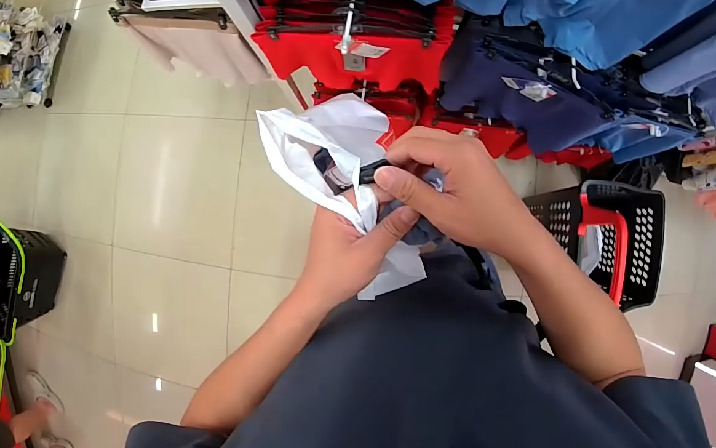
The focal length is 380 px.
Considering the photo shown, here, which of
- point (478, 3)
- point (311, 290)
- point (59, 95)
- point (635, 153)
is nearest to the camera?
point (311, 290)

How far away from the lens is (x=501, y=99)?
2.463 ft

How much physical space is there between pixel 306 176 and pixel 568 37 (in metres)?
0.48

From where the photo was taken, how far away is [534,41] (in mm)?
563

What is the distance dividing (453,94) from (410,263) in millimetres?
601

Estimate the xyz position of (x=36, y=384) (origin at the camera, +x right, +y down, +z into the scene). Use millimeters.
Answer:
(-1739, 947, 1377)

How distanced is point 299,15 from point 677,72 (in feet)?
2.31

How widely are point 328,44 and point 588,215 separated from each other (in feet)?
2.34

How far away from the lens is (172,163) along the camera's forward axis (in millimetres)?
1395

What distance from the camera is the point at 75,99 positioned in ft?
4.57

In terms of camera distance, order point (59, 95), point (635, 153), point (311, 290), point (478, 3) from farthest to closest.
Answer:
point (59, 95), point (635, 153), point (478, 3), point (311, 290)

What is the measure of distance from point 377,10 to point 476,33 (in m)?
0.19

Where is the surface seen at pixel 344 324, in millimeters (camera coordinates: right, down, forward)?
(-12, 98, 362)

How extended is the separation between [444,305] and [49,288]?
1849 millimetres

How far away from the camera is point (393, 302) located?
383 mm

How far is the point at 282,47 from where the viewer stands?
621mm

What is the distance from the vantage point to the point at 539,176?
1.41 meters

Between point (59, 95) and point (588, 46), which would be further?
point (59, 95)

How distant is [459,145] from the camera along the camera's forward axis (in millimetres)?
272

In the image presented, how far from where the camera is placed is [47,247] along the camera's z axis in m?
1.24

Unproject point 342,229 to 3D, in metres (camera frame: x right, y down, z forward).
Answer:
(-0.013, 0.005, 0.316)

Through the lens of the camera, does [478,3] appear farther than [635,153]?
No
